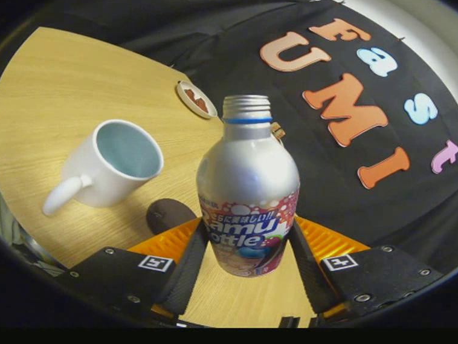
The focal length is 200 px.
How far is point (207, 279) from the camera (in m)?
0.215
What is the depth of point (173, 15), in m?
0.779
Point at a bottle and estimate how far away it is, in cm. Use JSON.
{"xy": [247, 192], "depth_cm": 10.3}
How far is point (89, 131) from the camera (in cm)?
20.6
